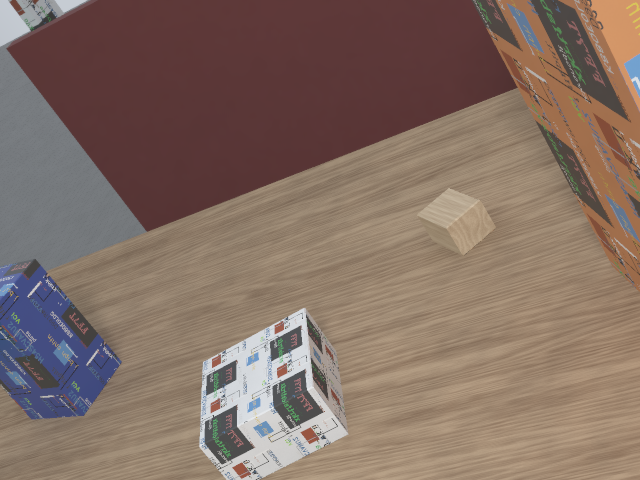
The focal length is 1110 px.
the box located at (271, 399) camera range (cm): 75.0
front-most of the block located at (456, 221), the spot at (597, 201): spot at (597, 201)
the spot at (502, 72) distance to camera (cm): 128.4
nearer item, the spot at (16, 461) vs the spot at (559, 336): spot at (559, 336)
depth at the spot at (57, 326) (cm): 97.0
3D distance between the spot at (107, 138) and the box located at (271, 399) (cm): 79.4
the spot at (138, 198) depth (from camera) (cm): 151.7
